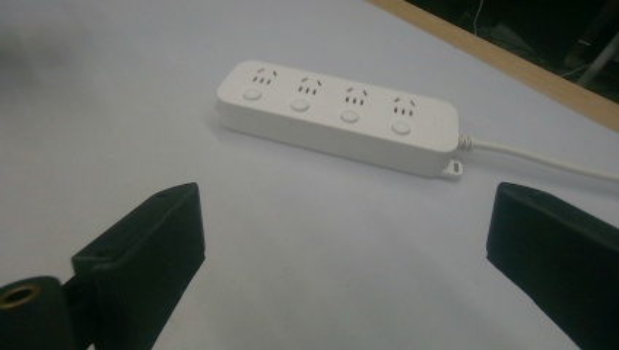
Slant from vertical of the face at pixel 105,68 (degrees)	90
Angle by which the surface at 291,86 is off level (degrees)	0
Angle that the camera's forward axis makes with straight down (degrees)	40
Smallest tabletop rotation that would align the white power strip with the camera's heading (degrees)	80
